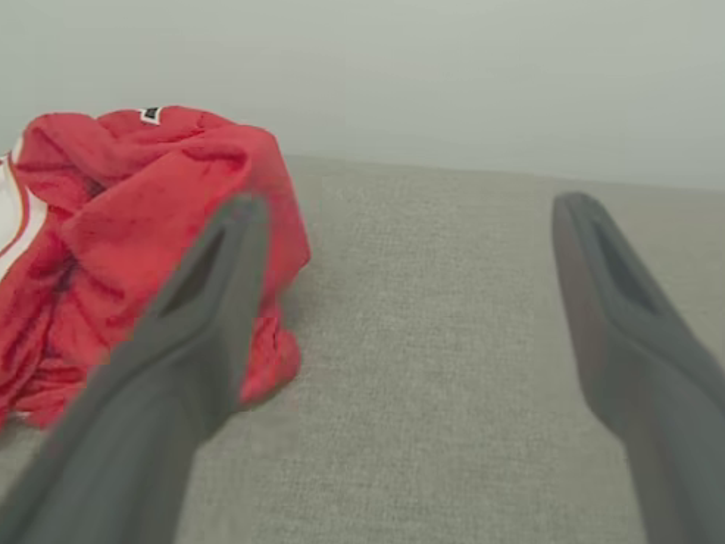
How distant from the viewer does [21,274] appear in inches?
11.75

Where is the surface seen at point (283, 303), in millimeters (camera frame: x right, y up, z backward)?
(-38, -14, -358)

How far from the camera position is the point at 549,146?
25.50 inches

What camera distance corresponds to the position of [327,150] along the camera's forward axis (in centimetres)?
69.2

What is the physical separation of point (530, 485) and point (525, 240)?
0.171 metres

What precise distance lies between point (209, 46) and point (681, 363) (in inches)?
25.41

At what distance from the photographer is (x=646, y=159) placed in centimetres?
63.8

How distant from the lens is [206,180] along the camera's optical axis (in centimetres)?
27.6

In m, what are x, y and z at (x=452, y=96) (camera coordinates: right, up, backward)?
(0.081, 0.160, -0.639)

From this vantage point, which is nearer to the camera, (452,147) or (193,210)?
(193,210)

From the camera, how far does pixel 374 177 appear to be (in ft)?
1.613

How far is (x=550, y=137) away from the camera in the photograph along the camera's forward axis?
2.108 feet

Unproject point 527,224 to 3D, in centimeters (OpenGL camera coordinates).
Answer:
(9.8, 2.8, -42.3)

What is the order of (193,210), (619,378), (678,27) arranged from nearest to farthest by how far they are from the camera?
1. (619,378)
2. (193,210)
3. (678,27)

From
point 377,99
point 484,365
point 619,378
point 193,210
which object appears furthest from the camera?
point 377,99

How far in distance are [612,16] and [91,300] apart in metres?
0.478

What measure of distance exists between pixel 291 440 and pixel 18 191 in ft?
0.564

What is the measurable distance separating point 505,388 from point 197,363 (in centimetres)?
24.0

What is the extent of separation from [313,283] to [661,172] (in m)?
0.416

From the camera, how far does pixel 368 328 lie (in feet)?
1.119

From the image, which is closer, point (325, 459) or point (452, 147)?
point (325, 459)

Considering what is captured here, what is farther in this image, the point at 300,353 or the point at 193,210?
the point at 300,353

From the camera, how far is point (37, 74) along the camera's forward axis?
70.4 cm
